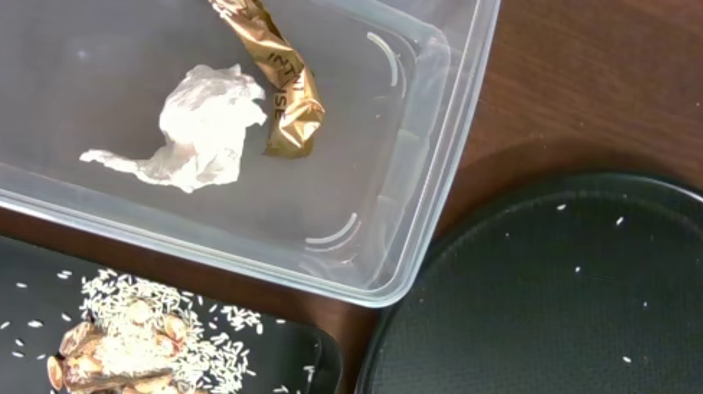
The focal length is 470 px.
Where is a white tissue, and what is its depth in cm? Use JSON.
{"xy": [209, 114], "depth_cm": 26.1}
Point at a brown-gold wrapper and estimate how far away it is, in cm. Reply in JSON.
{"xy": [298, 115], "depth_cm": 28.6}
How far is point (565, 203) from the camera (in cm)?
34.4
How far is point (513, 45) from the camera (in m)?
0.34
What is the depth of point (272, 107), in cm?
31.1
